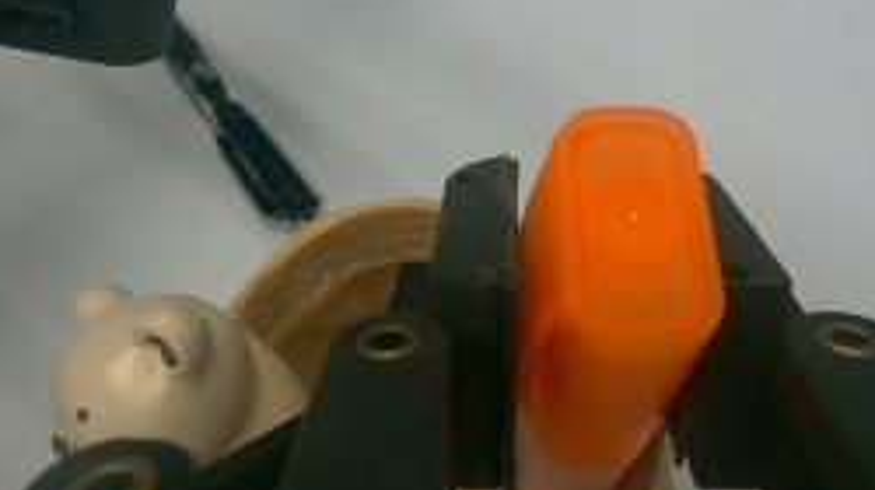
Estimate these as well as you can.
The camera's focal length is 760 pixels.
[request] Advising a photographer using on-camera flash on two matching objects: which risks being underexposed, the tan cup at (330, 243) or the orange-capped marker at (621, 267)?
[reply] the tan cup
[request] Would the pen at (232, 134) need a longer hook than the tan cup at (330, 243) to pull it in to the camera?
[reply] yes
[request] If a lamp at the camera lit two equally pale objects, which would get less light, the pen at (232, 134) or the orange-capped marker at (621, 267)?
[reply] the pen
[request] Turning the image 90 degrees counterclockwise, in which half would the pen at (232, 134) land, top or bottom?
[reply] bottom
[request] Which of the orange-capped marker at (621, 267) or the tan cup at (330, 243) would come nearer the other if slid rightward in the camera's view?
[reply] the tan cup
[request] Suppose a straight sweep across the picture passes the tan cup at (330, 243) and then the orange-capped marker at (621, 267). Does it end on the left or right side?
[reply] right
